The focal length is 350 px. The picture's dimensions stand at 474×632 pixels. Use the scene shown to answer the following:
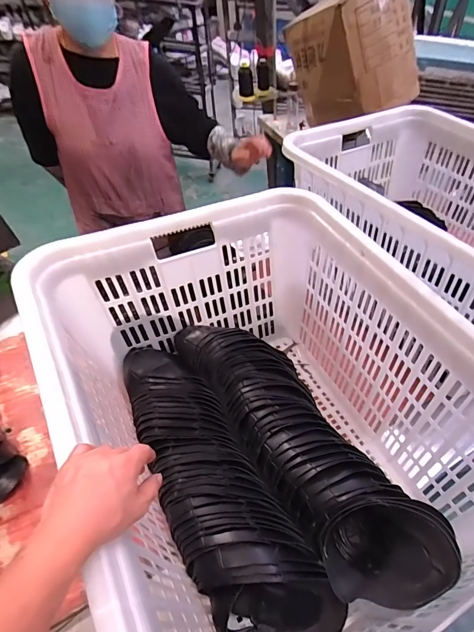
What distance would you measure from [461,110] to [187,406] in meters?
2.511

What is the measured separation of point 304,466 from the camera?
1.925 feet

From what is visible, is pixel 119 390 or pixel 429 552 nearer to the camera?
pixel 429 552

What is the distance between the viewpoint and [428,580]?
41.0 centimetres

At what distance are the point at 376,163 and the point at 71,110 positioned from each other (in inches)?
36.54

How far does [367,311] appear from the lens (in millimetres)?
694

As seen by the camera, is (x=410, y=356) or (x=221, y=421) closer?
(x=410, y=356)

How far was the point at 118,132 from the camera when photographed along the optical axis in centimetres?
124.6

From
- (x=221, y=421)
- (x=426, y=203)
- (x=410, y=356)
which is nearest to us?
(x=410, y=356)

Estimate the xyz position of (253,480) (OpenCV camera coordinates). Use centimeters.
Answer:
(2.9, 30.5, 59.8)

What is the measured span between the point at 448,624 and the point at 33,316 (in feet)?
2.181

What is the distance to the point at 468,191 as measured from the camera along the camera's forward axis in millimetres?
1192

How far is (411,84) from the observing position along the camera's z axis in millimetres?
1820

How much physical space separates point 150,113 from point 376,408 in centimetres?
110.6

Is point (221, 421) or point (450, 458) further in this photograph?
point (221, 421)

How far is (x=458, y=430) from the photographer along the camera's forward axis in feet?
1.722

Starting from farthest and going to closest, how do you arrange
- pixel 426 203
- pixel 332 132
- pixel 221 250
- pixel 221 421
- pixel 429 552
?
pixel 426 203, pixel 332 132, pixel 221 250, pixel 221 421, pixel 429 552

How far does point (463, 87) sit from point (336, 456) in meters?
2.439

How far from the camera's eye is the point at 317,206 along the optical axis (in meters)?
0.763

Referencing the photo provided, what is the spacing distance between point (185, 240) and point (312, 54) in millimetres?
1400

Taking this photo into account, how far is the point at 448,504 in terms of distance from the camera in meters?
0.576

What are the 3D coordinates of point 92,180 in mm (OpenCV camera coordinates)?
(-430, -386, 1326)

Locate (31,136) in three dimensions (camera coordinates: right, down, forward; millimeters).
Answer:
(-630, -529, 1426)
